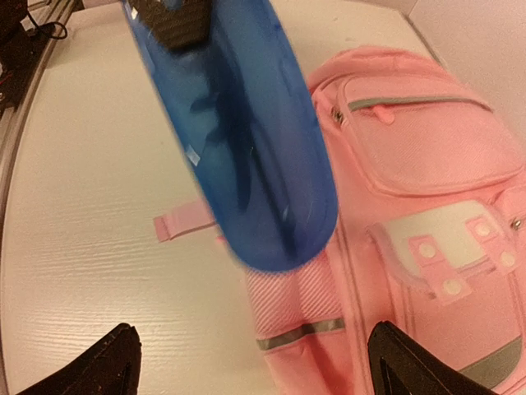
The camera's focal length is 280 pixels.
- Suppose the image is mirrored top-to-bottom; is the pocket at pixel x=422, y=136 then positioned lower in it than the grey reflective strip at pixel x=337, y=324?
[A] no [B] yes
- [B]
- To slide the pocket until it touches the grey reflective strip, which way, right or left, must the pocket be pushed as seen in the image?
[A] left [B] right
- [A]
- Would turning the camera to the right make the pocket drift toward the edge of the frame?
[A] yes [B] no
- [B]
